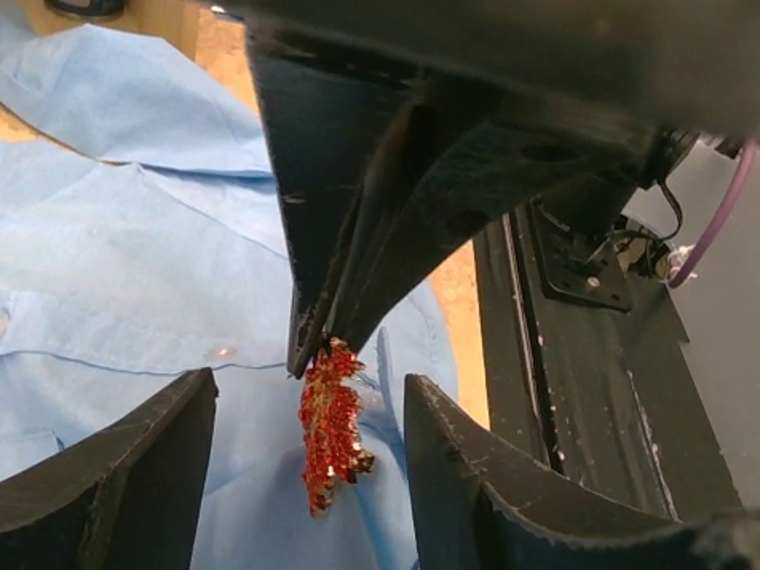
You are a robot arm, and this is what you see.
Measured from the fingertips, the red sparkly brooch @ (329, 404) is 0.8 cm away.
